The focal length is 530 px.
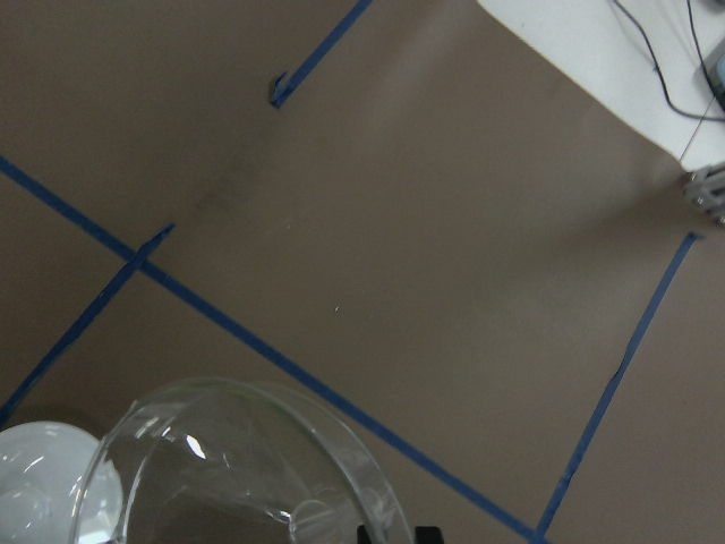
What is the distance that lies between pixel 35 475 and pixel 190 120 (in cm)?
28.5

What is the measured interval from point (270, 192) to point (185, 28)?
0.159 m

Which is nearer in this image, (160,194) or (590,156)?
(160,194)

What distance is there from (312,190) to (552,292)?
0.236 meters

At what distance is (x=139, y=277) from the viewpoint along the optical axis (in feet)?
1.337

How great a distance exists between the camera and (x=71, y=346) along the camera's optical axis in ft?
1.279

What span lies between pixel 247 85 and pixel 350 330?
227 millimetres

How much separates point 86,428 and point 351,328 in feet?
0.692

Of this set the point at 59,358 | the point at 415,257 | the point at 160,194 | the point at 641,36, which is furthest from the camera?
the point at 641,36

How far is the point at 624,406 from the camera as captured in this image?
47.8cm

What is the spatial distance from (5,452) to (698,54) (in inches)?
34.36

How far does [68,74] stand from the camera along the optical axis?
42.1 centimetres

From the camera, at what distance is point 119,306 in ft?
1.315

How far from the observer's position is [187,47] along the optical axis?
0.445 meters

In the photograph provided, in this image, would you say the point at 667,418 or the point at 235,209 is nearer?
the point at 235,209

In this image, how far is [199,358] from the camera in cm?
40.7

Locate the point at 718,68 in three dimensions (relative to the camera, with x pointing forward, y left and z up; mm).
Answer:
(675, -460, 266)

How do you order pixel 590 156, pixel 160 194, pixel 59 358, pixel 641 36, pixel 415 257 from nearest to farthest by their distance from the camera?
pixel 59 358 < pixel 160 194 < pixel 415 257 < pixel 590 156 < pixel 641 36

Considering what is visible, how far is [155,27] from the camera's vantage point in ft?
1.451

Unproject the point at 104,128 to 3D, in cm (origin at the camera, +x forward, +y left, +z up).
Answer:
(42.0, 20.6, 11.7)

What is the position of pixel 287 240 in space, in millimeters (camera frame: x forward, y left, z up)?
(436, 63, 28)

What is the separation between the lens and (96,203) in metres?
0.410

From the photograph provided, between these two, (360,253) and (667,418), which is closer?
(360,253)
